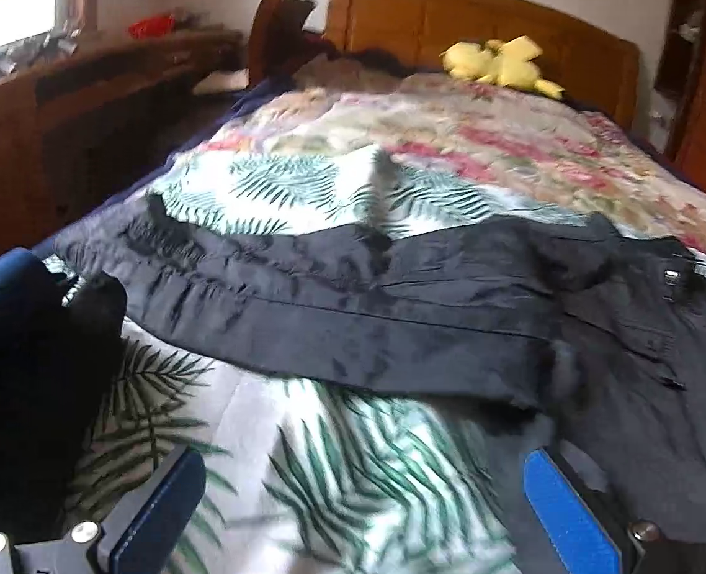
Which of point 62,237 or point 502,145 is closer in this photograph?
point 62,237

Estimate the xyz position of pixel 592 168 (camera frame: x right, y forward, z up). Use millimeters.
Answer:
(568, 759, 307)

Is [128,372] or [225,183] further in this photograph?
[225,183]

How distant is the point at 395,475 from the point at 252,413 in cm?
7.4

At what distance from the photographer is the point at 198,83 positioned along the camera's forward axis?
1.226 meters

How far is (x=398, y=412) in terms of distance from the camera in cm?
18.2

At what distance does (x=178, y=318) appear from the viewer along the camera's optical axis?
0.699ft

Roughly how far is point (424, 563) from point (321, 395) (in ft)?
0.320

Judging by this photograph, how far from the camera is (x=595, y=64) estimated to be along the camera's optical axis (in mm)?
1285

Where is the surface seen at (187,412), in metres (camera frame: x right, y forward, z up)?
(-0.081, 0.165, -0.058)

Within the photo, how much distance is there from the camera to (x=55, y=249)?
270mm

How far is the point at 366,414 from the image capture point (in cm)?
18.2

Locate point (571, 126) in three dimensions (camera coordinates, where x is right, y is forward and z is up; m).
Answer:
(0.747, 1.098, 0.591)

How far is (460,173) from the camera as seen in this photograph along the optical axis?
1.699ft

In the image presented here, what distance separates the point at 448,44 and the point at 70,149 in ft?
4.772

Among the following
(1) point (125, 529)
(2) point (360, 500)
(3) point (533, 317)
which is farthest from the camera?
(3) point (533, 317)

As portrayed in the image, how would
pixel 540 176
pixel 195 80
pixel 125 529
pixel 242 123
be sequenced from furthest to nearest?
pixel 195 80 → pixel 242 123 → pixel 540 176 → pixel 125 529

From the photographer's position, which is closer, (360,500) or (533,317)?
(360,500)

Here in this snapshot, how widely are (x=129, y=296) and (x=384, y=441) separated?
0.185 metres

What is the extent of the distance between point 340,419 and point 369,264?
0.417ft

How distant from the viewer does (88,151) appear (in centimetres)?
83.0

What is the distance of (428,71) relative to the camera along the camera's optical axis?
4.301 feet

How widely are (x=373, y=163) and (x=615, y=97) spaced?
1693 mm
